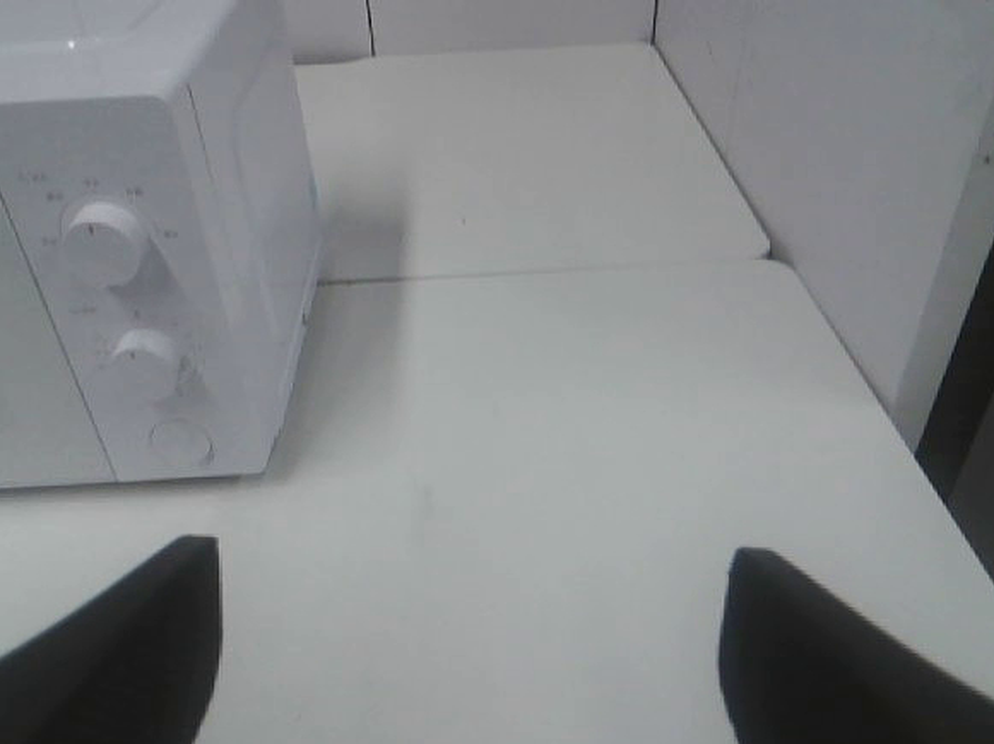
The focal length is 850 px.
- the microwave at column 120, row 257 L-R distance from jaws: Left: 17.2 centimetres
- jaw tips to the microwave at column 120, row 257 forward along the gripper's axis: 31.9 centimetres
